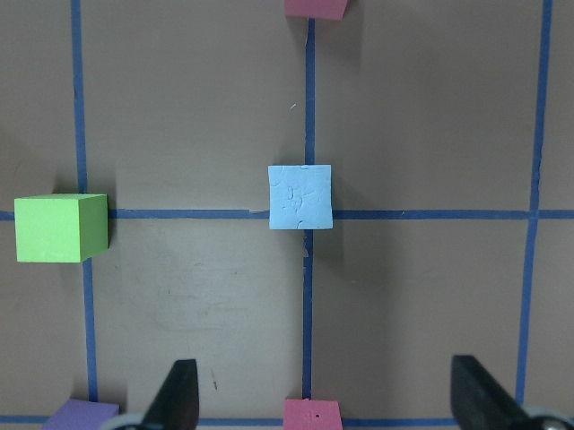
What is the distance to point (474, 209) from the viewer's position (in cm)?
44.6

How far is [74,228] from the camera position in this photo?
38.9 cm

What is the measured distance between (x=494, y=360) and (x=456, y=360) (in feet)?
1.25

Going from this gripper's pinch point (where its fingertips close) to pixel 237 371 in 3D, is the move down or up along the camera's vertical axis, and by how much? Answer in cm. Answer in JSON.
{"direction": "down", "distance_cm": 11.6}

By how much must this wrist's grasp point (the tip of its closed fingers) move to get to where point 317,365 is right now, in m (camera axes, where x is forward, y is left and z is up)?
(0.305, -0.020, -0.109)

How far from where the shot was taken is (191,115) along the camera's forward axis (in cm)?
43.7

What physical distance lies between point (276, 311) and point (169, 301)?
0.387ft

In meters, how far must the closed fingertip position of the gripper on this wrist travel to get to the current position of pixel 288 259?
0.29

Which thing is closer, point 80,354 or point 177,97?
point 177,97

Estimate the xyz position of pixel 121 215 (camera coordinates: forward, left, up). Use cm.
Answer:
(44.8, 18.1, 0.1)

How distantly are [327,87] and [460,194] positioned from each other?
182 mm

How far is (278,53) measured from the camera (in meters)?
0.43

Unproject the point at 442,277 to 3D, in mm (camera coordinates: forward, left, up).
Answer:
(454, -167, -66)

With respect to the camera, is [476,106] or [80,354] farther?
[80,354]

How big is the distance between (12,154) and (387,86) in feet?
1.32

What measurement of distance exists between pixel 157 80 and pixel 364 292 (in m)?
0.32

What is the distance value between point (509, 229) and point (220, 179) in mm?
316

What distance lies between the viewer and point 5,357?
466 millimetres

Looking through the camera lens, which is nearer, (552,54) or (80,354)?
(552,54)

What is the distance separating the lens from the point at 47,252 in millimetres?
390

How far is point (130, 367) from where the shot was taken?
1.532 ft

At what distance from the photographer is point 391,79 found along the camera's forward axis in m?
0.43

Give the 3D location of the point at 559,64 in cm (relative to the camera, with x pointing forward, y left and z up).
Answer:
(43.0, -28.0, 15.8)

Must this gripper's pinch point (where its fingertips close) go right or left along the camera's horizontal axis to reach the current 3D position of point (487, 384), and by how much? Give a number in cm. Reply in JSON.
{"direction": "right", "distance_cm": 4.6}

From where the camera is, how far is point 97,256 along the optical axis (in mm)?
453
